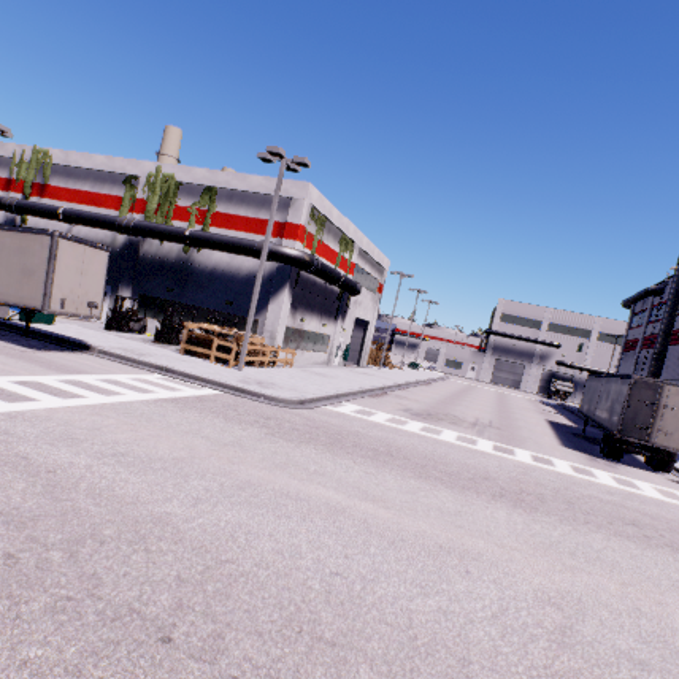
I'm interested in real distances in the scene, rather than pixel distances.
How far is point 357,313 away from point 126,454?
37726mm

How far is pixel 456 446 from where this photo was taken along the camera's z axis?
17578 mm

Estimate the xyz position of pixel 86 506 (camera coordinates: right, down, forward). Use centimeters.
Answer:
(-336, 223, 660)

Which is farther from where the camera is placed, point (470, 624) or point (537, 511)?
point (537, 511)

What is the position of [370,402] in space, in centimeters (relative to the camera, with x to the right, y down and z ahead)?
(151, 314, 2483)

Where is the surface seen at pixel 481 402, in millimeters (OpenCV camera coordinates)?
(11604, 5233, 41381)

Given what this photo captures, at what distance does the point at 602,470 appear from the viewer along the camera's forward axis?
64.1 feet

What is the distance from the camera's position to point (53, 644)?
3981 millimetres

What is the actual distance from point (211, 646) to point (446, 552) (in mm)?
4434

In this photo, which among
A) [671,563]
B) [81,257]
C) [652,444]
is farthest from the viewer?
[652,444]

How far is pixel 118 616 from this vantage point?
4.52 metres

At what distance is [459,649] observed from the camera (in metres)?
5.19

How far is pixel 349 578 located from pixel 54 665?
342 cm

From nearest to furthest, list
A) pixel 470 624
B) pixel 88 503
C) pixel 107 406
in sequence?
pixel 470 624
pixel 88 503
pixel 107 406

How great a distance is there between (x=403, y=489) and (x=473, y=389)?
49.9 metres

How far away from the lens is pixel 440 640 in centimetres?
529

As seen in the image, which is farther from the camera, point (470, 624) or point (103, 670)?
point (470, 624)

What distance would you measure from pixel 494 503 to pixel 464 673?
6839 mm

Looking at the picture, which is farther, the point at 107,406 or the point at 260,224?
the point at 260,224

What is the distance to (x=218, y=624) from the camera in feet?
15.5

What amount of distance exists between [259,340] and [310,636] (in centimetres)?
2174

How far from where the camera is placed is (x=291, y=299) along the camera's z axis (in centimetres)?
3121

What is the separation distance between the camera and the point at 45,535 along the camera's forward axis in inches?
222
